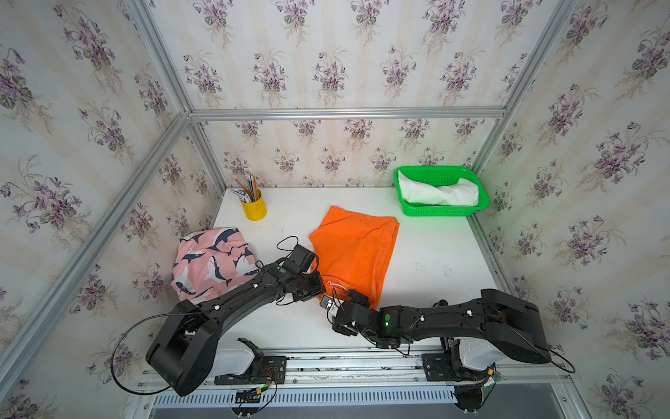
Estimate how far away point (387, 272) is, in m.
0.956
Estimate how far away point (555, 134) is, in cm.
79.7
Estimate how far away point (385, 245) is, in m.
0.993
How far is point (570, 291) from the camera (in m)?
0.748
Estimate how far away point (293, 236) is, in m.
0.749
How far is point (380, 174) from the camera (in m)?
1.228
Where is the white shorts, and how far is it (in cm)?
(462, 191), 109.7 cm
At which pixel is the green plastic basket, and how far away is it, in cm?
(437, 177), 122.8 cm
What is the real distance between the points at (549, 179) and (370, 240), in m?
0.624
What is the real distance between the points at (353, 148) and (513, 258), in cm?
77.2
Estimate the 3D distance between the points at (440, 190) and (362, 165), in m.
0.363
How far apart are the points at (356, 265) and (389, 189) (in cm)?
47.1
